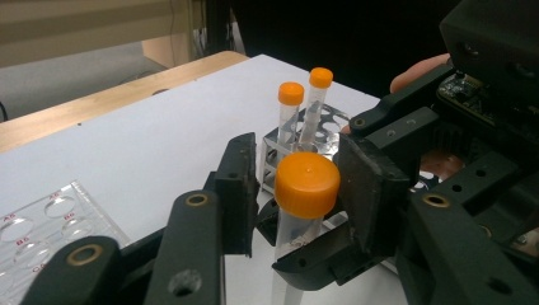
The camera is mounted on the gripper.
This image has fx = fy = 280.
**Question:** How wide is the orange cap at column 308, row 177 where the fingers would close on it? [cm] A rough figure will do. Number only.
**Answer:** 2

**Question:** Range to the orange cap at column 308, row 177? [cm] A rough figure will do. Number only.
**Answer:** 8

